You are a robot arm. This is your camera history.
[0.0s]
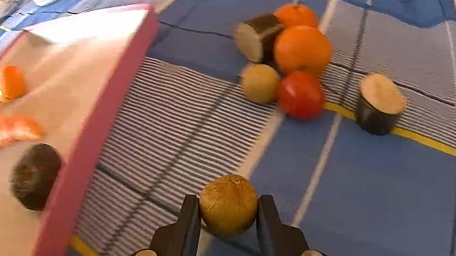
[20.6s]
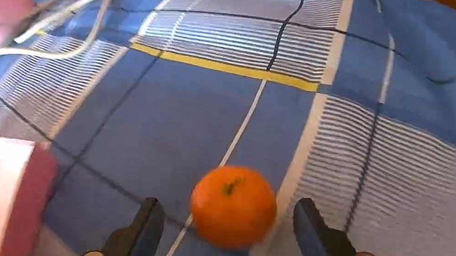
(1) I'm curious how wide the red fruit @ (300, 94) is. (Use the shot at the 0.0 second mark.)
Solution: 2.9 cm
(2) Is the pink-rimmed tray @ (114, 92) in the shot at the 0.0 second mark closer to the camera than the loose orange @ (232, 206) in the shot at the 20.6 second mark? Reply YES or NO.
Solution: NO
